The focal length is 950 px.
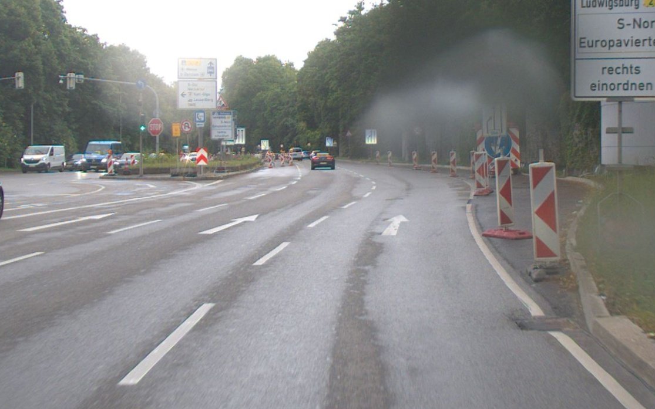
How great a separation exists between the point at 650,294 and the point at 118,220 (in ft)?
42.0

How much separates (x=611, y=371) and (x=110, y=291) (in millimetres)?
5231

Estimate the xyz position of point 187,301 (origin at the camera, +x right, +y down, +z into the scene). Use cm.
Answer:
(-133, 87, 913)

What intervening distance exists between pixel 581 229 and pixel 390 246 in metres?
2.99

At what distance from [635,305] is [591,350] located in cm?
91

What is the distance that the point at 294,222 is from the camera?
1857 cm

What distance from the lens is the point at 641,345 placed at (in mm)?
6642

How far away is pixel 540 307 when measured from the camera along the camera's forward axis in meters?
8.69

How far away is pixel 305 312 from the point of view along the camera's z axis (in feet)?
28.1

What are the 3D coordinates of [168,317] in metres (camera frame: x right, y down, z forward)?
(-1.38, 0.93, 8.42)

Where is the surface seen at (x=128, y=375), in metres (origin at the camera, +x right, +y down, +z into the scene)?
(-1.29, 1.06, 6.34)

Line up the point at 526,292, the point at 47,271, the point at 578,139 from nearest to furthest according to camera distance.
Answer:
1. the point at 526,292
2. the point at 47,271
3. the point at 578,139

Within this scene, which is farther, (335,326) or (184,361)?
(335,326)

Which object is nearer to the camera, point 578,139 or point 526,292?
point 526,292

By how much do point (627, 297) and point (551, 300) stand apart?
940 mm

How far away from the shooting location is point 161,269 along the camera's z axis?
11570 mm

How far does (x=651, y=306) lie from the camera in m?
7.49

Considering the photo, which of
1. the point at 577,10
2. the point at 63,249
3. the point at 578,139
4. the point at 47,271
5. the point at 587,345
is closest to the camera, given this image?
the point at 587,345

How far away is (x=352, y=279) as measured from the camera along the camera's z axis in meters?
10.5

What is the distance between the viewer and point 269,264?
11.7 m

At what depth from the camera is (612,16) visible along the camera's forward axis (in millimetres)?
11981

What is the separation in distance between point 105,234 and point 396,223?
5433 millimetres
